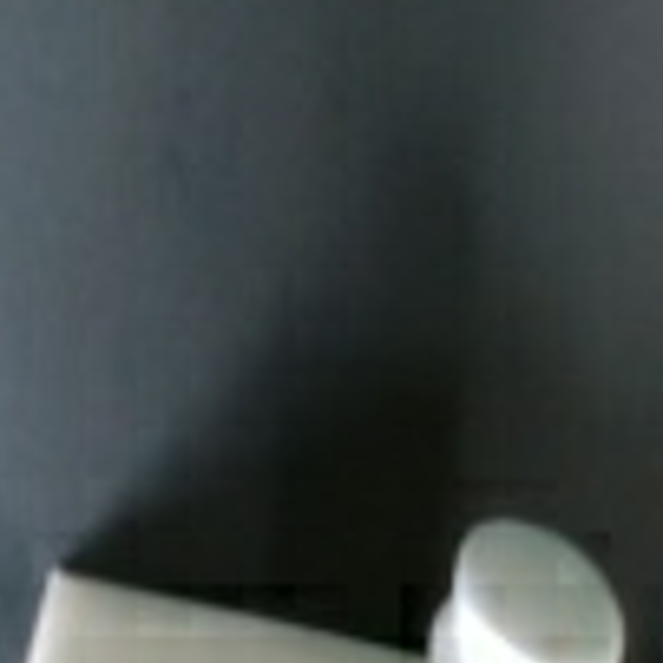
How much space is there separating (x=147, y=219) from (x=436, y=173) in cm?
3.8

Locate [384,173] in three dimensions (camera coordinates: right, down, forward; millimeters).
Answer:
(7, -12, 138)

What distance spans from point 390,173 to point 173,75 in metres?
0.028

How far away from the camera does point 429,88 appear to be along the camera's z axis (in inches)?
5.32

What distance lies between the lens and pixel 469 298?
0.141 metres

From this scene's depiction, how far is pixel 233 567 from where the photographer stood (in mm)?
150

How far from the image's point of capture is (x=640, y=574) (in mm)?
150

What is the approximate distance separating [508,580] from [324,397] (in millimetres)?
36

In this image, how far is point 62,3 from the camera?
0.134 metres

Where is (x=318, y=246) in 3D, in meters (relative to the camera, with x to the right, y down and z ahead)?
(-0.002, -0.006, 0.140)

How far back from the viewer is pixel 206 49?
5.30 inches

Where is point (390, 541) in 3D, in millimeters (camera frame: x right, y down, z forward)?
(8, 17, 149)

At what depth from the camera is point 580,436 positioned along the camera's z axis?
146mm

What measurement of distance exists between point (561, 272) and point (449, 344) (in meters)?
0.016

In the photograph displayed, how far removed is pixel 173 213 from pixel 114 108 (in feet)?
0.034

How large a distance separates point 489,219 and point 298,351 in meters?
0.028

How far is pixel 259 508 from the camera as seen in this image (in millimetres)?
148

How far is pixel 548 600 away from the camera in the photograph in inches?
4.58
